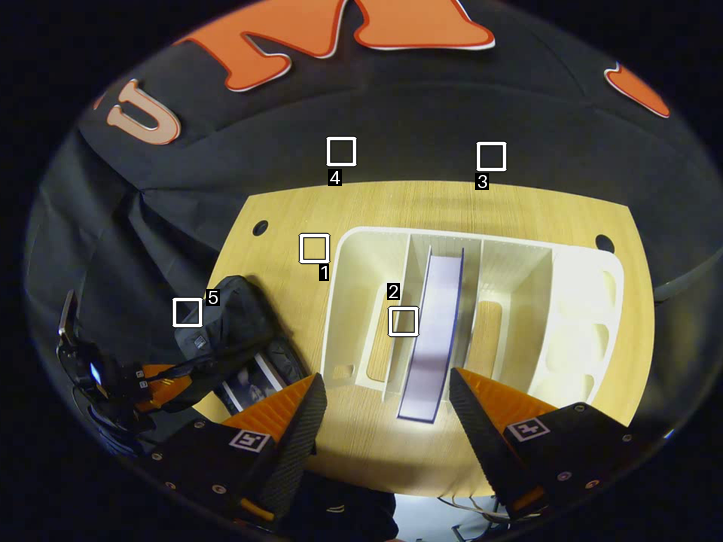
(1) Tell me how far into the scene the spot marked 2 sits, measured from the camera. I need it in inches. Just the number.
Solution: 10.7
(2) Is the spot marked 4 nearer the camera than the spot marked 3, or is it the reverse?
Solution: spot marked 3
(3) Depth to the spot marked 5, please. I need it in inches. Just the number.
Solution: 33.4
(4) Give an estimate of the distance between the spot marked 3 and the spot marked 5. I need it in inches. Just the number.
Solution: 47.1
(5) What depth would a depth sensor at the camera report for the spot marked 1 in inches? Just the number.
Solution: 20.8
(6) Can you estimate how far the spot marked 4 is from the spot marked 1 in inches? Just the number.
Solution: 9.6
